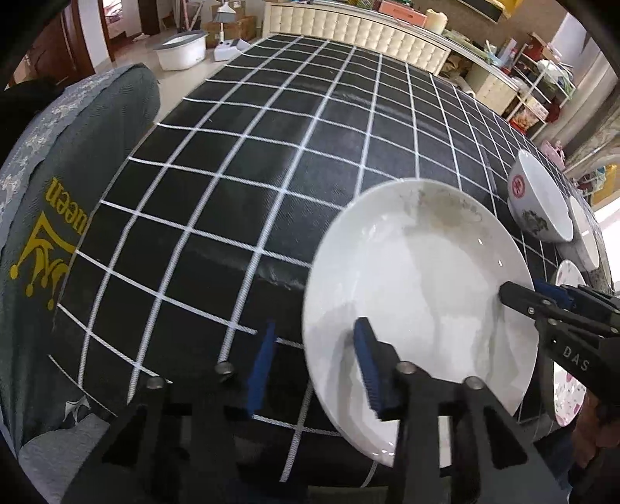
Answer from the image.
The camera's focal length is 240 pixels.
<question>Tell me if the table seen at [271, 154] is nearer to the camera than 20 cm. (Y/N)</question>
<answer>Y.</answer>
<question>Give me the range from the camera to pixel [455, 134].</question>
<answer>22.3 cm.</answer>
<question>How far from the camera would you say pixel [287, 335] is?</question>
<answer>12.1 cm.</answer>
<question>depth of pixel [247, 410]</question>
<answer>6.0 cm.</answer>
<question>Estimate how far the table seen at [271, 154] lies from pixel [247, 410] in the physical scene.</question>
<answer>16.1 cm.</answer>
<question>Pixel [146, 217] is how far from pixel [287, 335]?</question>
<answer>12.2 cm.</answer>
